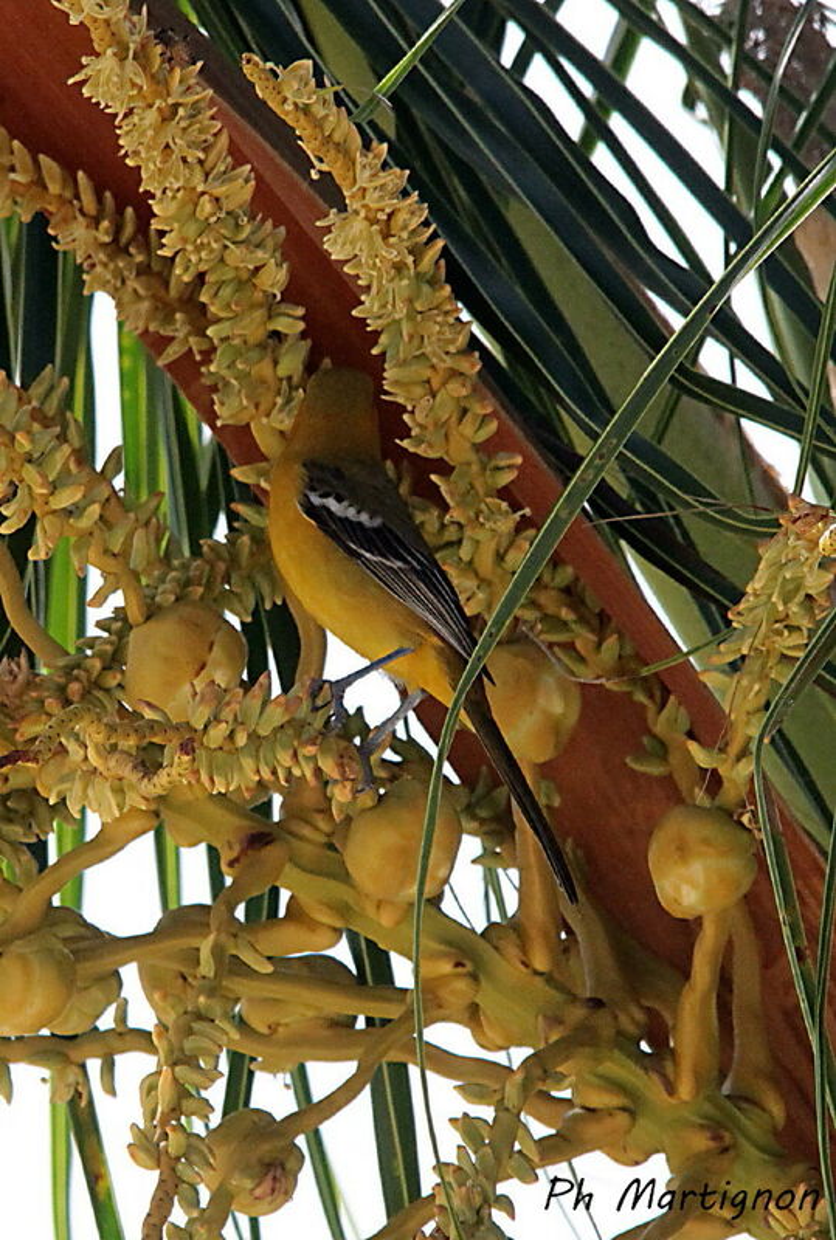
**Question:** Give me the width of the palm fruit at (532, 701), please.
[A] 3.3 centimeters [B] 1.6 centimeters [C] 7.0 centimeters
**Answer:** A

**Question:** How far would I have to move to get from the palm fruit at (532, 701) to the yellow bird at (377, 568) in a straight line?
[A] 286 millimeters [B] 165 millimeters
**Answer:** B

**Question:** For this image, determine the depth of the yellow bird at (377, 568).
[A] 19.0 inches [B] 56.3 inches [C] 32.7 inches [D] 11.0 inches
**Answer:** C

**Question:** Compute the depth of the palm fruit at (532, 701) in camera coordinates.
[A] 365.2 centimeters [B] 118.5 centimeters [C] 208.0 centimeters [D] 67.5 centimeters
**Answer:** D

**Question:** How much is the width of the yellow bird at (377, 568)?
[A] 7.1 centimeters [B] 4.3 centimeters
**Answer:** B

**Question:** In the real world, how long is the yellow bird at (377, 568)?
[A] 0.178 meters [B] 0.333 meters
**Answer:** A

